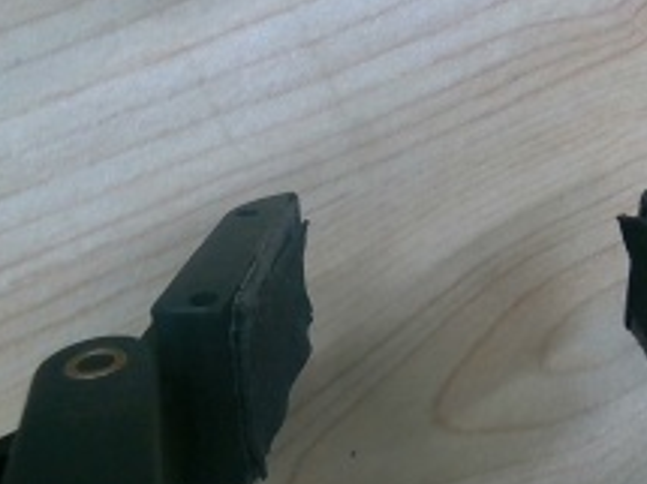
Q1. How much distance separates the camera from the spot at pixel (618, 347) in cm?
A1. About 11.3 centimetres

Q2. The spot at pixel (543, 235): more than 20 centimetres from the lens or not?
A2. Nope

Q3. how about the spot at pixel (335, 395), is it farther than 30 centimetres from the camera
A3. Nope

